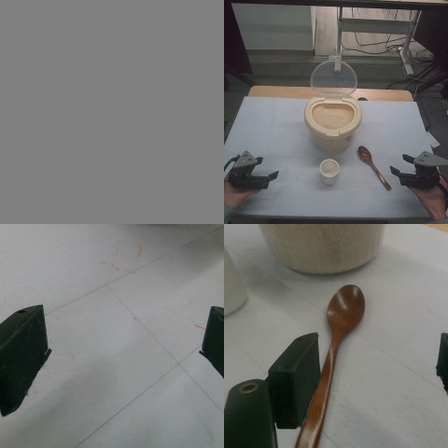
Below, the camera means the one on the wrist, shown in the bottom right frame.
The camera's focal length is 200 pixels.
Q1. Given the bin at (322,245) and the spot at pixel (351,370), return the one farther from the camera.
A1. the bin at (322,245)

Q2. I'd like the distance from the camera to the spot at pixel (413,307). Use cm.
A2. 23.7 centimeters

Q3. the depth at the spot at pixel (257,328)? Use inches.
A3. 9.2 inches

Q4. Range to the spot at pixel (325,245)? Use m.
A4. 0.235 meters

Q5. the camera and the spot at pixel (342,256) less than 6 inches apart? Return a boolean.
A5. false

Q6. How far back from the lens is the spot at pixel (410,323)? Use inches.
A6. 8.8 inches

